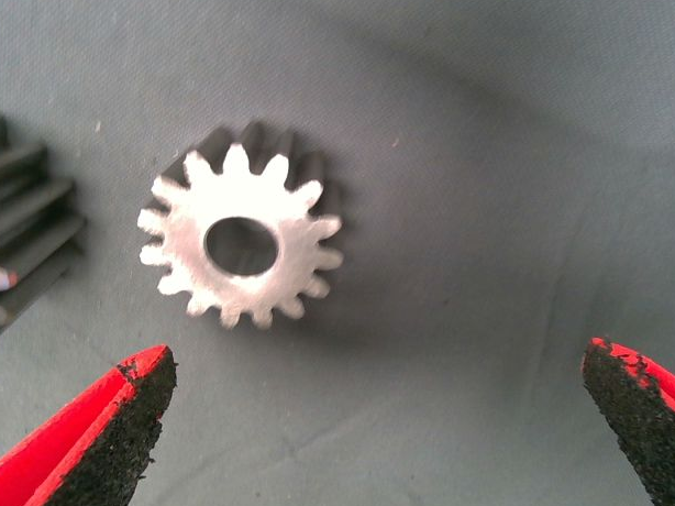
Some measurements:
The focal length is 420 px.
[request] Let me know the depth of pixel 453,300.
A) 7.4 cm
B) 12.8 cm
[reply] B)
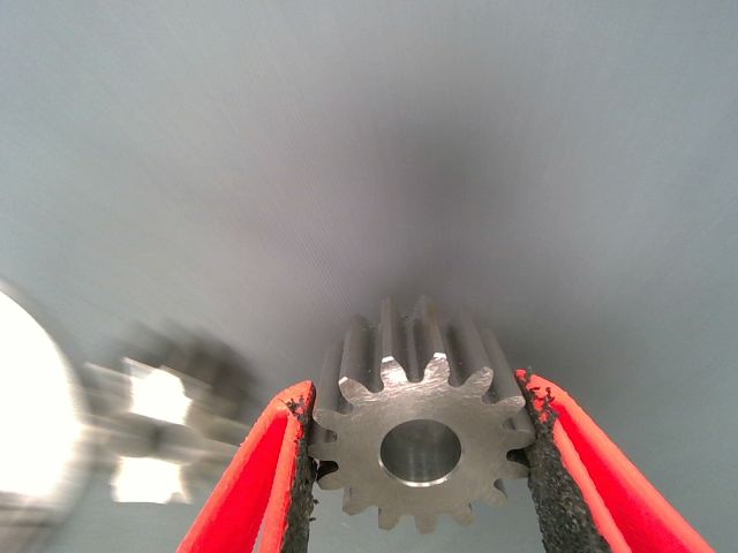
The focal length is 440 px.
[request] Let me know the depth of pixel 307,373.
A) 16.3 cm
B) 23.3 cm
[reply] A)
